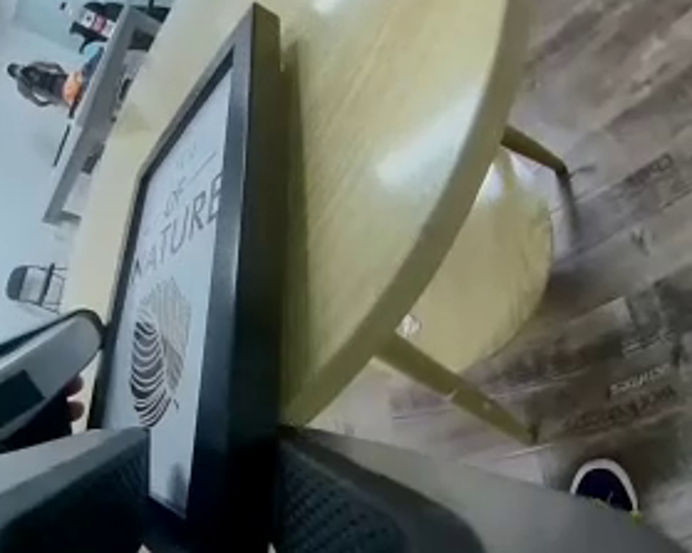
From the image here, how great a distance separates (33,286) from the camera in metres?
3.26

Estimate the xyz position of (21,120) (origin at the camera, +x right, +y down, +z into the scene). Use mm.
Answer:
(-4395, -2224, 3625)

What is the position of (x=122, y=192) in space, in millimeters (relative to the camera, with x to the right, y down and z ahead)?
(-222, -86, 327)

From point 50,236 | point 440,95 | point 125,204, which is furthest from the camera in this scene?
point 50,236

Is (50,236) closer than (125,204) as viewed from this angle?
No

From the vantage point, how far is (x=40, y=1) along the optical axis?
3.61 meters

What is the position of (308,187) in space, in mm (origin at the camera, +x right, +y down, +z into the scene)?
(-12, -31, 131)

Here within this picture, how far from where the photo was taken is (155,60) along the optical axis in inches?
15.90

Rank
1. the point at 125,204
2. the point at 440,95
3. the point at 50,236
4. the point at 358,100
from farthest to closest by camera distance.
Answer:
the point at 50,236 > the point at 125,204 > the point at 358,100 > the point at 440,95

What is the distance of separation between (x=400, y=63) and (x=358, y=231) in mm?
57

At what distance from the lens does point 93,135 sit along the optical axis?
80.4cm

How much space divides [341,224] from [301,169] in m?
0.03

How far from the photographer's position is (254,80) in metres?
0.14

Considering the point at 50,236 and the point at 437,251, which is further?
the point at 50,236

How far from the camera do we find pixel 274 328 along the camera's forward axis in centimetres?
11.3

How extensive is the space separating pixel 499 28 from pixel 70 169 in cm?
117.7

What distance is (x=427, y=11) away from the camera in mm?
111

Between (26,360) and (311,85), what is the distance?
0.651 ft

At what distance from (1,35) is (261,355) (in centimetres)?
740.1

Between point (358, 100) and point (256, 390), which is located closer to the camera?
point (256, 390)

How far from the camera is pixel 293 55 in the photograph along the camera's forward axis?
6.42 inches

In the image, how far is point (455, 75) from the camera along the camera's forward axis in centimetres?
10.0

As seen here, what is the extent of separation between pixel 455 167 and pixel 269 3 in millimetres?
185
